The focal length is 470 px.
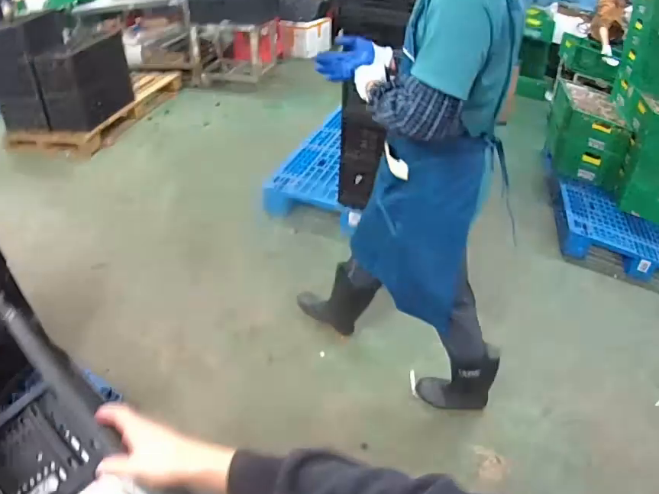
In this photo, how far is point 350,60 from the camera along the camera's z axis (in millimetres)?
1122

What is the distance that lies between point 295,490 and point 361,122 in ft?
5.31

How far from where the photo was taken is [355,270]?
1495 mm

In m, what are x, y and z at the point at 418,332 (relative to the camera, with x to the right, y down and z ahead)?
(0.342, 0.314, 1.738)

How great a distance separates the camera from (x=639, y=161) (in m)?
1.92

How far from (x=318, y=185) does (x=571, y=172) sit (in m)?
1.30

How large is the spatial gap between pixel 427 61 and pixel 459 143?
232 millimetres

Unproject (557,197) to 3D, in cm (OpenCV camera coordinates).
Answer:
(116.2, -28.1, 217.9)

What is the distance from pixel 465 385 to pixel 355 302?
0.46 m

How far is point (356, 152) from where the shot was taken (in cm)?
183.3

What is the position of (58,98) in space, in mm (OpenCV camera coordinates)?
(-1540, -941, 2338)

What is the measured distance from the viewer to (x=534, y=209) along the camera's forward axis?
2.27 meters

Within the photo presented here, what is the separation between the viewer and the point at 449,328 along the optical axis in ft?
3.99

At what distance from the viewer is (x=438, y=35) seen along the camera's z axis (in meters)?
0.73

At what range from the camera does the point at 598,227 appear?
196.6 cm

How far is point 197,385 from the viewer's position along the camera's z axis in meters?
1.50
